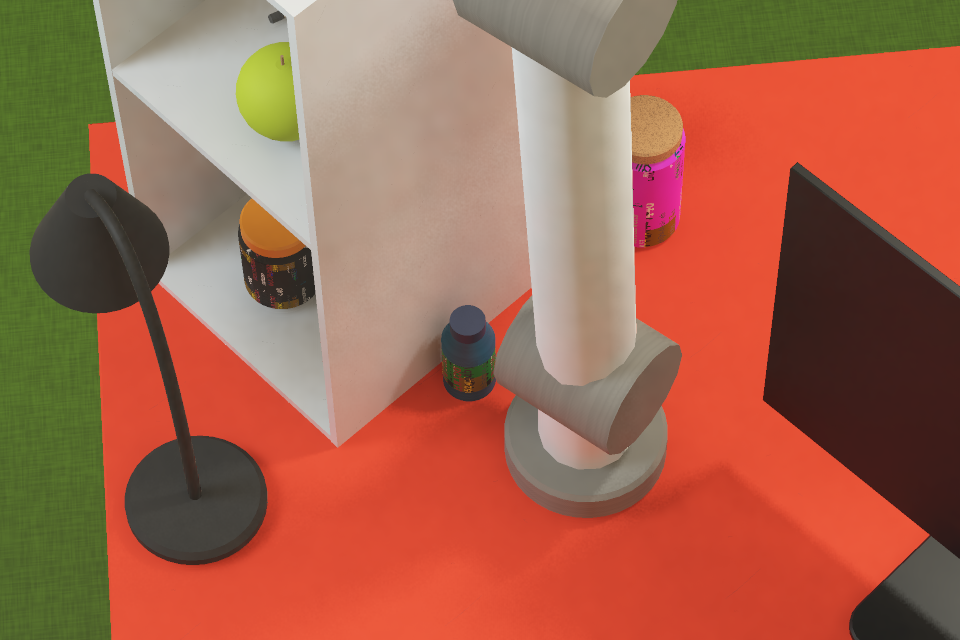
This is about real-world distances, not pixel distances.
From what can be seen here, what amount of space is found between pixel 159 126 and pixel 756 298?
1.765 feet

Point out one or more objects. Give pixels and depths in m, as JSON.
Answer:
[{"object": "jar", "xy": [273, 260], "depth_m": 2.715}]

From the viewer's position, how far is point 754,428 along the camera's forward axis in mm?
2721

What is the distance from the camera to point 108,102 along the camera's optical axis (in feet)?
12.68

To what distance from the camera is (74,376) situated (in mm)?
3660

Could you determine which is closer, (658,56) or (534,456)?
(534,456)

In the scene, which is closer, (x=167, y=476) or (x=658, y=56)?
(x=167, y=476)

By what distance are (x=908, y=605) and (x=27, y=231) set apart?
58.31 inches

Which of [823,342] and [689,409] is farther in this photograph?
[689,409]

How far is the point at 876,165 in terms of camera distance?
9.393ft

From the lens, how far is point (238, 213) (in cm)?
283.5

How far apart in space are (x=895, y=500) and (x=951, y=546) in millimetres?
59

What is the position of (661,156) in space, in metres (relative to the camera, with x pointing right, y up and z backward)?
(0.152, 0.137, -2.706)

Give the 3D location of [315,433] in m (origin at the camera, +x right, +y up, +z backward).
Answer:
(-0.139, -0.096, -2.725)

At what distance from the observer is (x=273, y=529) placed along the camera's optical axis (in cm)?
267.6

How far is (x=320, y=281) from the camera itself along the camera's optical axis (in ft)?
8.20

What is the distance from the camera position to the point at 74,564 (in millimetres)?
3531

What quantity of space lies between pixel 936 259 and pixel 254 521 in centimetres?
64.0
